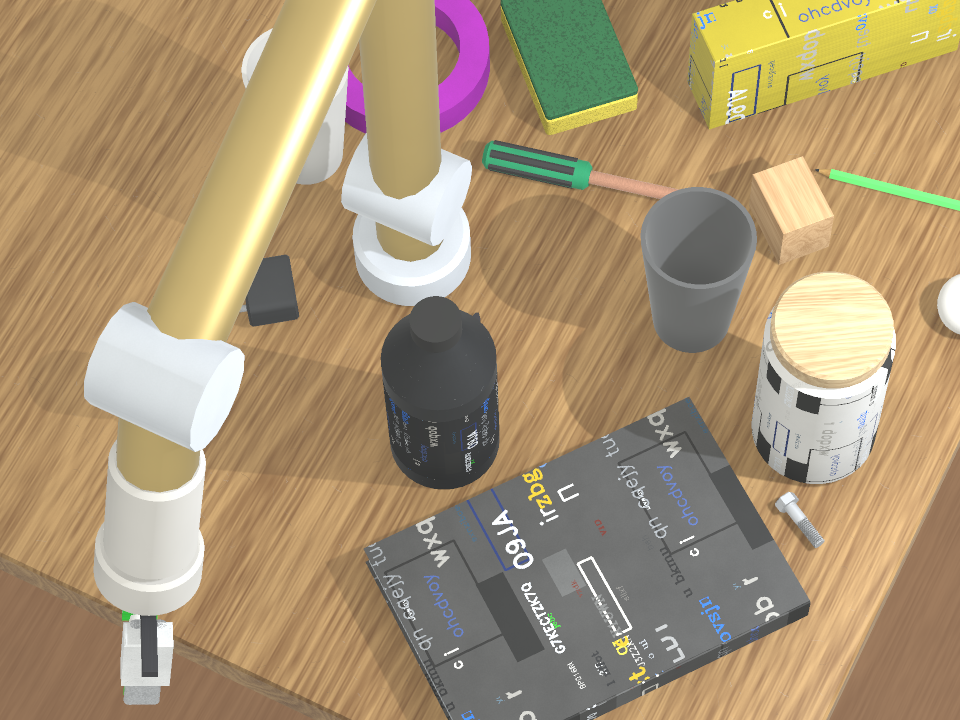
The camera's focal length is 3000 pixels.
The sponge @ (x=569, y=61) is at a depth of 1.96 meters.
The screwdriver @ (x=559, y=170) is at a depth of 1.93 meters.
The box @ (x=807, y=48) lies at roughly 1.92 meters from the camera.
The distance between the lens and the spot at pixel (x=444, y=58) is 1.99 meters.
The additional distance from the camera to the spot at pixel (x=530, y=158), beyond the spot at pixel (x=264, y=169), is 0.42 meters.
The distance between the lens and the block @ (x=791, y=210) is 1.89 meters.
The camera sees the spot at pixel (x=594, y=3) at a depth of 1.98 meters.
